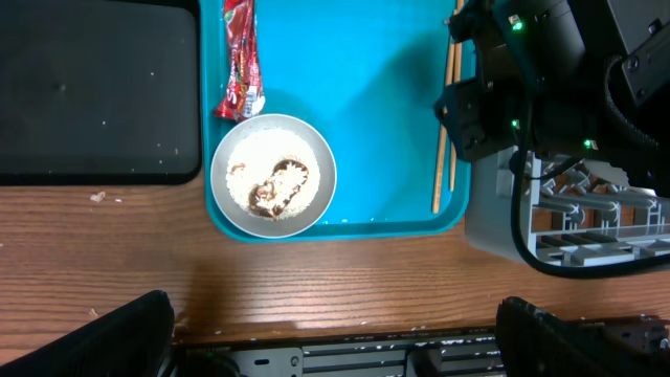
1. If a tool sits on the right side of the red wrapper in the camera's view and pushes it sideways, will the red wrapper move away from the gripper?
yes
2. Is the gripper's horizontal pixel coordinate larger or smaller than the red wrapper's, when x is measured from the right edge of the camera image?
smaller
